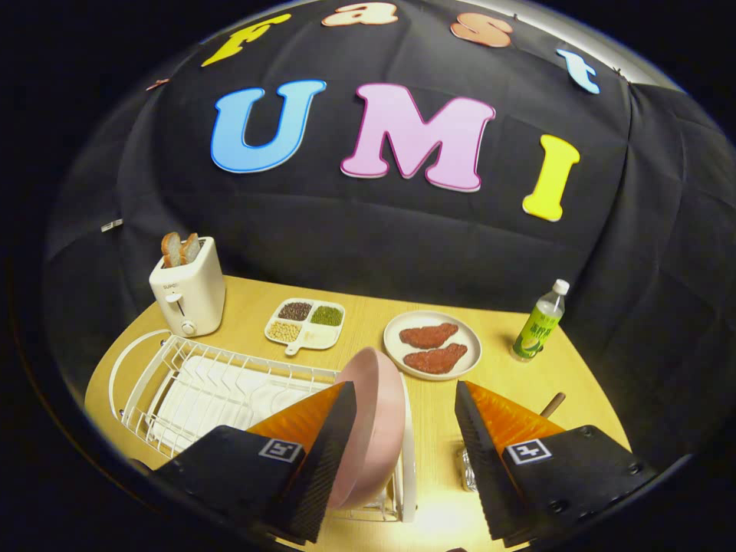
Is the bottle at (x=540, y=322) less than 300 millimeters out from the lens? No.
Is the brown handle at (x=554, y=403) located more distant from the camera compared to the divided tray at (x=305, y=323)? No.
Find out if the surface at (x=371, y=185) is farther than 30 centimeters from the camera Yes.
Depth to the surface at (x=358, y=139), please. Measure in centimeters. 50.9 centimeters.
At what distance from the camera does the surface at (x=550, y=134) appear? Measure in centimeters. 45.3 centimeters.
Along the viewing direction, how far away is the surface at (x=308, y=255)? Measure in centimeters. 65.9 centimeters.
